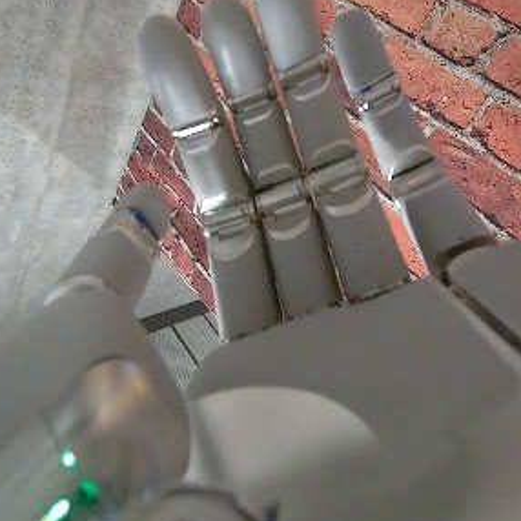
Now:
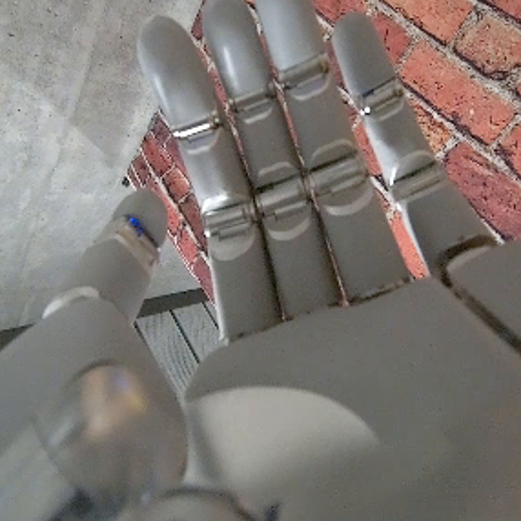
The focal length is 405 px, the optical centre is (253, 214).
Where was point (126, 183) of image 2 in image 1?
[116, 203]
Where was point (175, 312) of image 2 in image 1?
[175, 326]
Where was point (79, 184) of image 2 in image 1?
[69, 210]
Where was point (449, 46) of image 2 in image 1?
[417, 38]
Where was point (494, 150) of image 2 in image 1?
[470, 133]
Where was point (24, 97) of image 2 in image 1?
[7, 129]
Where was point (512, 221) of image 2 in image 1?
[494, 199]
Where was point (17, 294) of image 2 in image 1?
[15, 326]
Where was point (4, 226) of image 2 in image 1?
out of view
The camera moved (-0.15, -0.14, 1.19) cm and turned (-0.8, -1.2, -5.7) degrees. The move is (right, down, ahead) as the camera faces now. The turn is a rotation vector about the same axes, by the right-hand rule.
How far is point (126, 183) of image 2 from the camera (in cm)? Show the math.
Same point in image 1: (116, 203)
Lens distortion: small
With the camera's turn undone = (116, 203) rotated by (0.8, 1.2, 5.7) degrees = (127, 184)
Shift in x = 127 − 126 = 1 px, too small to triangulate
Estimated depth ≈ 128.3 cm
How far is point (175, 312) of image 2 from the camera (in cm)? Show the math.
Same point in image 1: (175, 326)
Lens distortion: small, but non-square pixels can throw off triangulation
Estimated depth ≈ 176.8 cm
